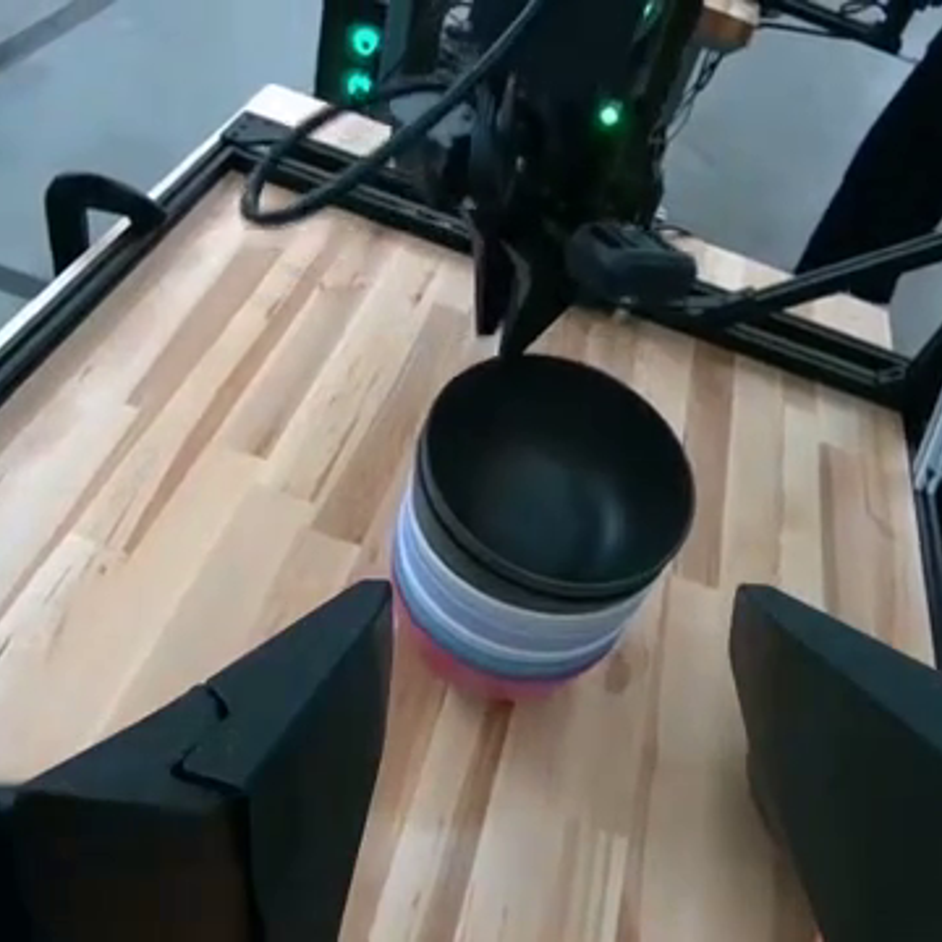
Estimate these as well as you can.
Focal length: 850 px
Q1. Estimate the distance between the fingertips and the top black bowl at (556, 474). Use cm.
A1. 33.7

